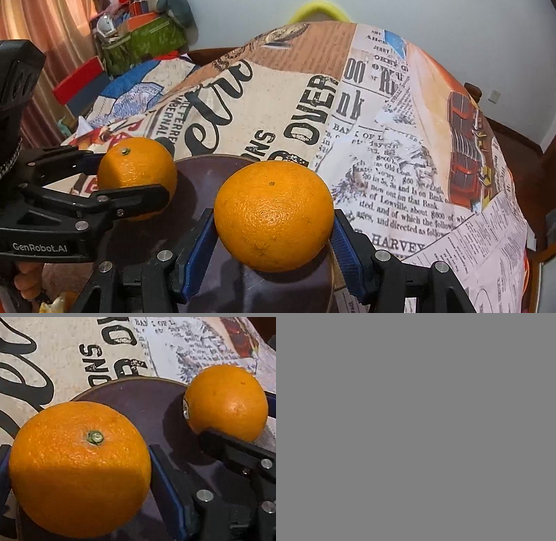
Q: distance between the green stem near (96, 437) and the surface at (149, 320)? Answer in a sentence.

In the real scene, the green stem near (96, 437) and the surface at (149, 320) are separated by 23.3 cm, point to point.

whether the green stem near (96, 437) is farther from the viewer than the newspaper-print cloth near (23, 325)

no

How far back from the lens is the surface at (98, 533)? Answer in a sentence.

The photo places the surface at (98, 533) at a depth of 10.0 cm.

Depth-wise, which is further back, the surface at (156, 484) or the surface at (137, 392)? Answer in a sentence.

Between the surface at (156, 484) and the surface at (137, 392), the more distant from the lens is the surface at (137, 392).

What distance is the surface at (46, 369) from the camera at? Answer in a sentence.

The surface at (46, 369) is at a depth of 18.8 cm.

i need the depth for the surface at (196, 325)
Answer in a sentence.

The camera sees the surface at (196, 325) at a depth of 29.8 cm.

